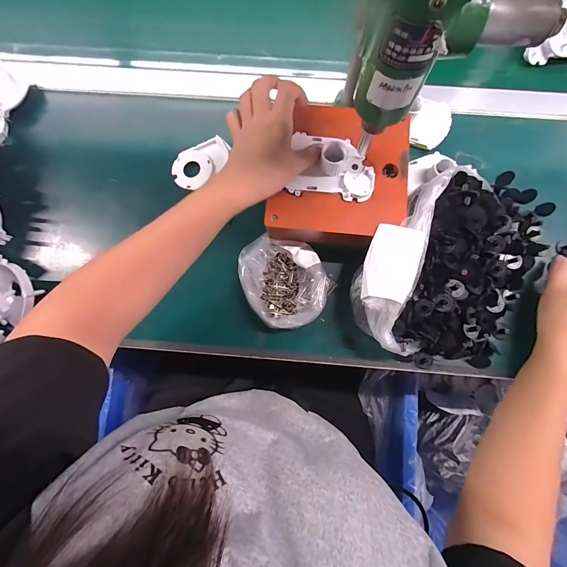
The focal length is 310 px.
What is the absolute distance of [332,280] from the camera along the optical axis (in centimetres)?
38.9

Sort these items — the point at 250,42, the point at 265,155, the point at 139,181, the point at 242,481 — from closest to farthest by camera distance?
the point at 242,481 < the point at 265,155 < the point at 139,181 < the point at 250,42

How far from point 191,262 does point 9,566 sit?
224 mm

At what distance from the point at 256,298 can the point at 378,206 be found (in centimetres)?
17.2

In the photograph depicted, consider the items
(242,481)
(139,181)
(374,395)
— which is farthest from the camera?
(374,395)

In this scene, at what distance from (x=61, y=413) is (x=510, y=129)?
1.992ft

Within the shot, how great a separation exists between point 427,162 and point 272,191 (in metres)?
0.23

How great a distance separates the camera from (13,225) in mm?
416

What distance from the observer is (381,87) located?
0.680ft

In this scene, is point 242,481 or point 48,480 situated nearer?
point 48,480

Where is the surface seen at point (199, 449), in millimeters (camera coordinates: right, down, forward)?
(-69, 136, 257)

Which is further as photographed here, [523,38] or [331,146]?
[331,146]

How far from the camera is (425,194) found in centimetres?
33.3

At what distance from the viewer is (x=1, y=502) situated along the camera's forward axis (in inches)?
6.69

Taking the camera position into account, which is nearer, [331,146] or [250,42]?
[331,146]

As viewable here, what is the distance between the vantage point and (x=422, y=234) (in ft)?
1.05

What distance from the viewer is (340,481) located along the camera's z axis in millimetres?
258

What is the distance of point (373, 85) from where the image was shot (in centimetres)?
20.9

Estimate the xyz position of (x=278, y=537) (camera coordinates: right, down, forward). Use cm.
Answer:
(-0.3, 18.7, 23.0)

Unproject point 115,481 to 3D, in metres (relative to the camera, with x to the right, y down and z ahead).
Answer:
(-0.110, 0.129, 0.205)

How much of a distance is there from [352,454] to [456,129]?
42.3 cm

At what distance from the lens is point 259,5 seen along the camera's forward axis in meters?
0.71

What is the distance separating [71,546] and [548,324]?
45.2cm
